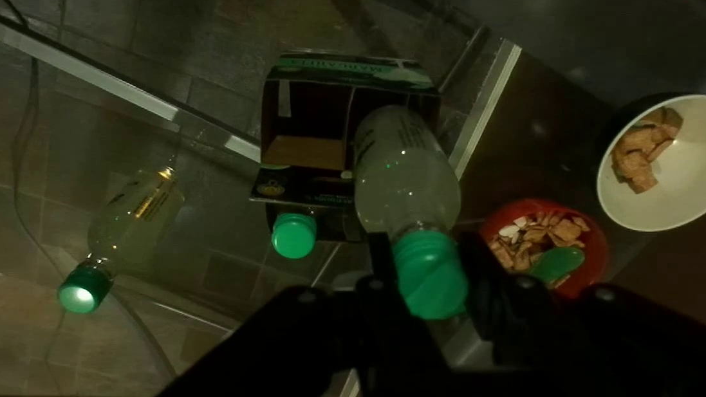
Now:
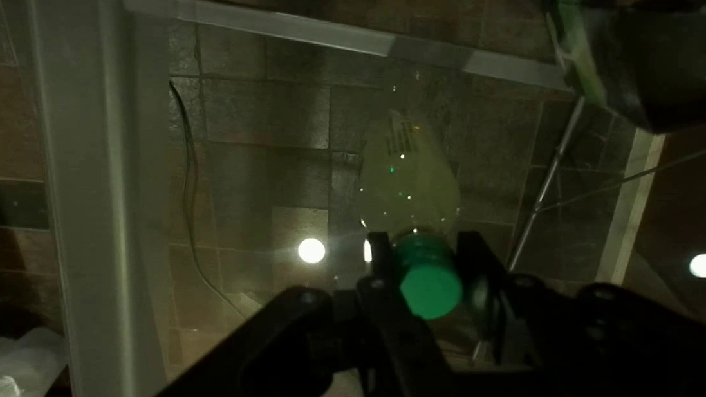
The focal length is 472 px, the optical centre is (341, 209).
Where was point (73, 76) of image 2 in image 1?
out of view
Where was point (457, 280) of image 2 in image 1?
on the gripper
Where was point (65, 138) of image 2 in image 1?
out of view
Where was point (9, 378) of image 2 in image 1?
out of view
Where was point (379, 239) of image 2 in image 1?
on the gripper
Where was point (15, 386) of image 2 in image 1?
out of view
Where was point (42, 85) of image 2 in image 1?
out of view
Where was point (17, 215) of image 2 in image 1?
out of view
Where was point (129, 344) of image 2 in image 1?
out of view
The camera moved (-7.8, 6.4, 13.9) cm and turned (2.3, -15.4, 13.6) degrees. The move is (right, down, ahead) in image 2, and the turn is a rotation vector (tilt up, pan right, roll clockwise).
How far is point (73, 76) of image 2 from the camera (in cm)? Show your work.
In image 1: out of view, so can't triangulate
Depth by eye ≈ 34.3 cm
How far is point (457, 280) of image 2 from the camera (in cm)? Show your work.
In image 1: it moves with the camera, so can't triangulate
Depth by eye ≈ 15.7 cm
